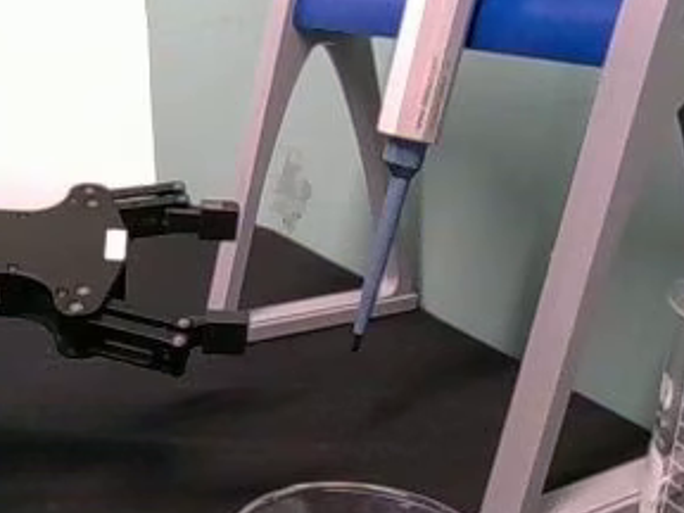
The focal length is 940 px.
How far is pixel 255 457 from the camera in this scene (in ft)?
1.56

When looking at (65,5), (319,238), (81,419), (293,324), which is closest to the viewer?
(81,419)

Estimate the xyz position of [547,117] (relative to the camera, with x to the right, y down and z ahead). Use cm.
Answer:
(12.1, -8.1, 57.0)

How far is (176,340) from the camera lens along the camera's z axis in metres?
0.36

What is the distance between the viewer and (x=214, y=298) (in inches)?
24.48

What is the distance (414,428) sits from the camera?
51.8cm

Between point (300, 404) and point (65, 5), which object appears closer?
point (300, 404)

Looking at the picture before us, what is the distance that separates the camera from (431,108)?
1.460ft

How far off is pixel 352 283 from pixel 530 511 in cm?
37.6

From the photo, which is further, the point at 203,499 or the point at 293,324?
the point at 293,324

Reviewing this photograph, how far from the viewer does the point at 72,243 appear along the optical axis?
39.3 centimetres

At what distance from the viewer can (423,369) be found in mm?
595

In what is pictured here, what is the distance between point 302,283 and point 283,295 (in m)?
0.03

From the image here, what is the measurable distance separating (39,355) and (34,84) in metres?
0.55

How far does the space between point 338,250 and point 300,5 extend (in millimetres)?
267

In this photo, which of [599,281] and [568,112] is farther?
[568,112]

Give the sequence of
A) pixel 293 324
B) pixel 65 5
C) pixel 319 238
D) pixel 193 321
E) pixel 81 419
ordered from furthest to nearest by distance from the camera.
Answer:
pixel 65 5, pixel 319 238, pixel 293 324, pixel 81 419, pixel 193 321

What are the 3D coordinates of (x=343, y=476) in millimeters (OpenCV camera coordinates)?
(0, 111, 464)

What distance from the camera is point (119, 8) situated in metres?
1.07

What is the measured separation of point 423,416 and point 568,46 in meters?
0.23

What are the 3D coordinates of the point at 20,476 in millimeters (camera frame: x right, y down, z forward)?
(-160, 109, 450)

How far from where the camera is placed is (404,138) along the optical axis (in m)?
0.45

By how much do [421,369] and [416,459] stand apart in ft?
0.38
